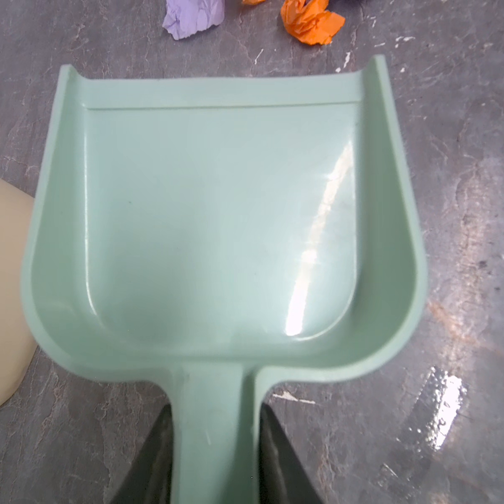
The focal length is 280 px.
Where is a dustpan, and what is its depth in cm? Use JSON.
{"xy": [218, 218], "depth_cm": 12.7}
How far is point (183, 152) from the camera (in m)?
0.132
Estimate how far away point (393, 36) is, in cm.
21.8
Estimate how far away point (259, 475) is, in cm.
7.7
